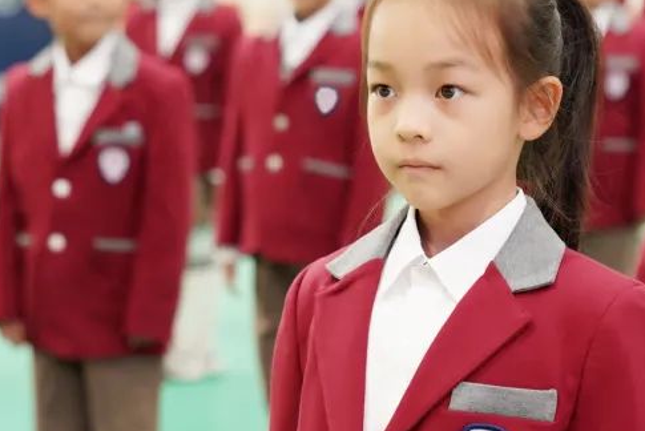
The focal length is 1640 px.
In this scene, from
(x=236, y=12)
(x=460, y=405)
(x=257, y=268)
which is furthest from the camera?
(x=236, y=12)

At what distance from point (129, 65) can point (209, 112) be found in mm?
2183

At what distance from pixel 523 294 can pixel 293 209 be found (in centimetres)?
255

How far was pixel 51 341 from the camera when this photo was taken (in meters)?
3.56

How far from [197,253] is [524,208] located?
4.10 metres

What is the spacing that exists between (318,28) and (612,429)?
273 centimetres

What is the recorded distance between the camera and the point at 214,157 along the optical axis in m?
5.73

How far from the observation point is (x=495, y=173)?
1559 mm

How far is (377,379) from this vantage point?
1584mm

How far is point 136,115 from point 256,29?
12.9 meters

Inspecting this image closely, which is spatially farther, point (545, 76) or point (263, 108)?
point (263, 108)

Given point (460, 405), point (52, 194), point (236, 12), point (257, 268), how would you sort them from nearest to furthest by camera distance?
point (460, 405), point (52, 194), point (257, 268), point (236, 12)

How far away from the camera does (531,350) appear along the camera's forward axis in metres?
1.53

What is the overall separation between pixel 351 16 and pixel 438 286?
263 centimetres

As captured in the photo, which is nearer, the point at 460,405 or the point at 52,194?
the point at 460,405

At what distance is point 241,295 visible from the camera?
24.4ft

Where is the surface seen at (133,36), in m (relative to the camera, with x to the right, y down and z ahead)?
(-0.67, -0.63, 5.85)

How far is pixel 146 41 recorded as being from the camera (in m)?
5.82

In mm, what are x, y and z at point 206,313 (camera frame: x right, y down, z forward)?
(-413, 349, 5870)

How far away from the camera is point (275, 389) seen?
1710mm

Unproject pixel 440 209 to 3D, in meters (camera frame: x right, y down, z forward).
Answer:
(0.11, -0.01, 1.59)

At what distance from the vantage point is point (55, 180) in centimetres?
355

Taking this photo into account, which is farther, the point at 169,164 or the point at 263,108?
the point at 263,108
